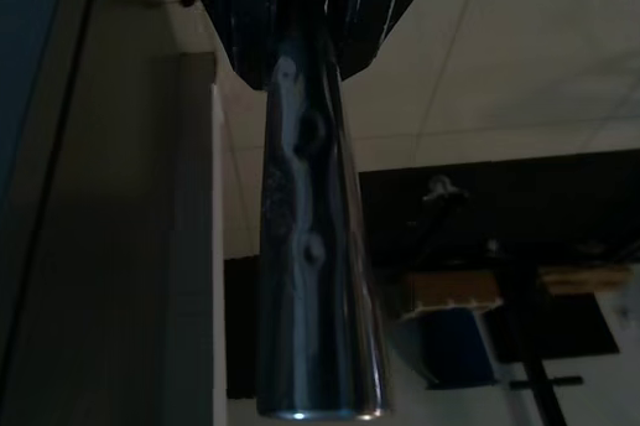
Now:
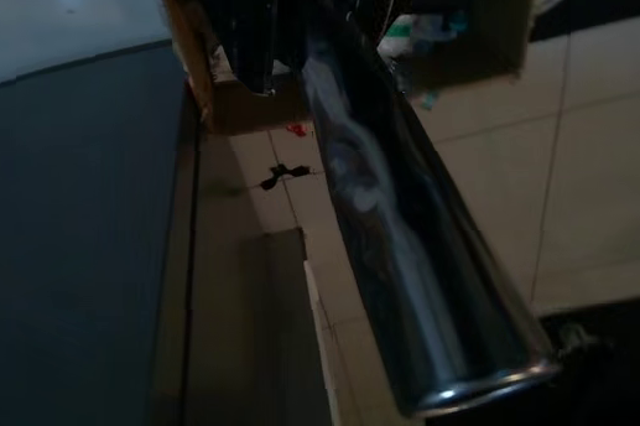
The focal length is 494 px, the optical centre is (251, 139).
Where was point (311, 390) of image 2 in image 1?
[200, 193]
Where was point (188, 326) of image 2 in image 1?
[74, 92]
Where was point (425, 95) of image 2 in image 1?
out of view
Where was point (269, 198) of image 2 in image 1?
[187, 16]
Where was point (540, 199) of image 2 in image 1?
[439, 60]
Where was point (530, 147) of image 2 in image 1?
[442, 7]
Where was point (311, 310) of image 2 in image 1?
[212, 127]
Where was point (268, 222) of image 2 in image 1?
[183, 41]
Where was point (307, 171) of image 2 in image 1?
out of view
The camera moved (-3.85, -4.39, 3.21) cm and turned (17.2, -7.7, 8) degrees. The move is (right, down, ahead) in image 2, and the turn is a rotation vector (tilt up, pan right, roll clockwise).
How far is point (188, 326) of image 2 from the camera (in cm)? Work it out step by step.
Match in image 1: (74, 92)
Lens distortion: small
With the camera's turn undone = (74, 92) rotated by (-17.2, 7.7, -8) degrees = (149, 261)
Shift in y = 261 - 326 = -65 px
Pixels from centre = 261 - 139 = 122 px
Depth = (focal length * move down - pixels from centre * move ahead) / shift = (494 * (-4.39) - 122 * 3.21) / (-65) = (-2168.66 - 391.62) / (-65) = -2560.28 / (-65) = 39.4 cm
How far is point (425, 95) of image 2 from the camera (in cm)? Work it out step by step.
Match in image 1: out of view, so can't triangulate
Depth by eye ~ 58.7 cm
